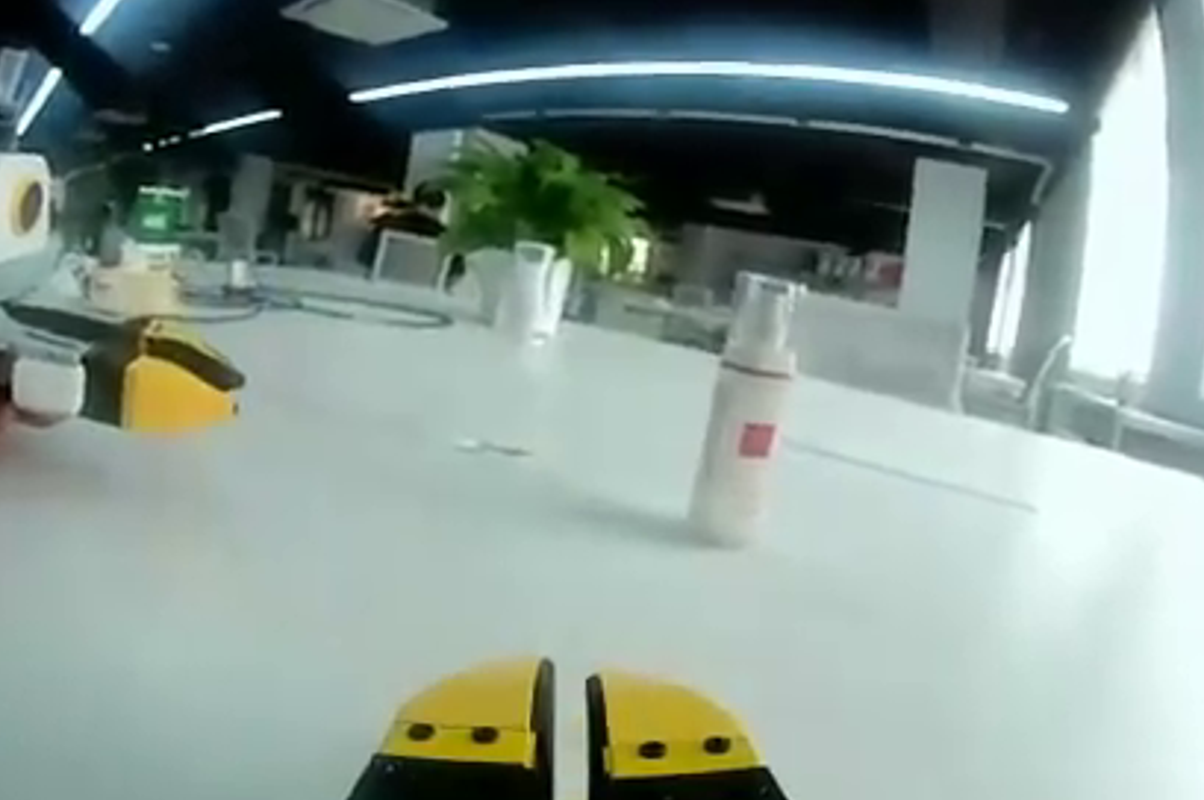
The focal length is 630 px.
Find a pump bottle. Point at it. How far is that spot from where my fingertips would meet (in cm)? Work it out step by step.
Where the fingertips would meet: pixel (636, 624), depth ≈ 12.8 cm
Pump bottle: pixel (743, 416), depth ≈ 27.1 cm
Ahead = object depth − fingertip depth = 27.1 − 12.8 = 14.3 cm
Right of the fingertips ≈ 5.9 cm
Down from the fingertips ≈ -3.5 cm
Distance = √(ahead² + right² + down²) = √(14.3² + 5.9² + (-3.5)²) = 15.9 cm
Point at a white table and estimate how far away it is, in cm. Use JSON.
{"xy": [266, 645], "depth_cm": 14.3}
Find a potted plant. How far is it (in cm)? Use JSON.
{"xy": [546, 204], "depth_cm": 91.3}
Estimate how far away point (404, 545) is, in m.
0.223
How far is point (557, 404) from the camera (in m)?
0.525
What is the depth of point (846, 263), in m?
4.902
